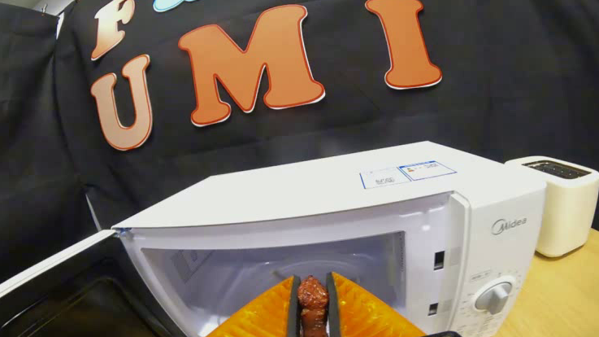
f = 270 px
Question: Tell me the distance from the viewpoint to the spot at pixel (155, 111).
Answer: The spot at pixel (155, 111) sits about 25.6 in away.

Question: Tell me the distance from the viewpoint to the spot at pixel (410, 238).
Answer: The spot at pixel (410, 238) sits about 7.3 in away.

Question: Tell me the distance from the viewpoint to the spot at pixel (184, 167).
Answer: The spot at pixel (184, 167) sits about 26.9 in away.

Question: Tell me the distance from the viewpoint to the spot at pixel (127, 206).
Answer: The spot at pixel (127, 206) sits about 29.2 in away.

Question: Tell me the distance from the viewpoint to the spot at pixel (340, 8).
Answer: The spot at pixel (340, 8) sits about 21.1 in away.

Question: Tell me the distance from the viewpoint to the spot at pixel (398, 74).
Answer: The spot at pixel (398, 74) sits about 22.1 in away.

